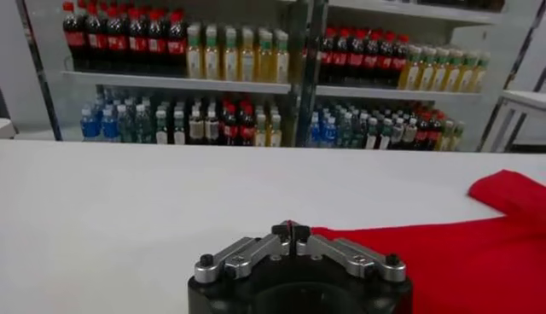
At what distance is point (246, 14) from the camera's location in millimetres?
1350

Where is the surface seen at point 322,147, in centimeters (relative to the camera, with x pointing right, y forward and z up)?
(24.5, 138.9, 7.1)

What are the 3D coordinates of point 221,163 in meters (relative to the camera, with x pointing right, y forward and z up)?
(-0.076, 0.411, -0.003)

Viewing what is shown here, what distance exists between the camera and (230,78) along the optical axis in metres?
1.178

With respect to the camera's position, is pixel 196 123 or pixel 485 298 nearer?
pixel 485 298

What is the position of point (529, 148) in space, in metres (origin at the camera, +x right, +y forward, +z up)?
(2.164, 2.356, 0.114)

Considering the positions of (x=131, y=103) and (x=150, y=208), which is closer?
(x=150, y=208)

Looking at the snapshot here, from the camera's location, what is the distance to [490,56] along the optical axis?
1.349 m

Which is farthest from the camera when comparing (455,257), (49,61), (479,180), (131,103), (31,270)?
(131,103)

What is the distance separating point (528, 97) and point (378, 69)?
60.4cm

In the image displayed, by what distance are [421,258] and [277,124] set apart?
1.060 meters

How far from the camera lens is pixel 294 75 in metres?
1.171

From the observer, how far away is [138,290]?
225 mm

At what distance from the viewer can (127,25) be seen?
1.046m

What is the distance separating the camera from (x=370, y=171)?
0.436 meters

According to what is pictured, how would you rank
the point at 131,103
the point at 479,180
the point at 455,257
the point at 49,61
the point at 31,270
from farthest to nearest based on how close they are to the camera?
the point at 131,103, the point at 49,61, the point at 479,180, the point at 455,257, the point at 31,270

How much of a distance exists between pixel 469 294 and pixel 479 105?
5.002ft

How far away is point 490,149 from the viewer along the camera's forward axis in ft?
4.315

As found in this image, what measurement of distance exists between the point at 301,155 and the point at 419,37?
1527mm

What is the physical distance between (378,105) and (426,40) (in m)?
0.464

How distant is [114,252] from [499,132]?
1578 mm

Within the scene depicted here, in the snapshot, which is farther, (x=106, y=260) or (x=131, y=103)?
(x=131, y=103)

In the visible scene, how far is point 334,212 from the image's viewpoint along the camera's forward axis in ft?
1.107
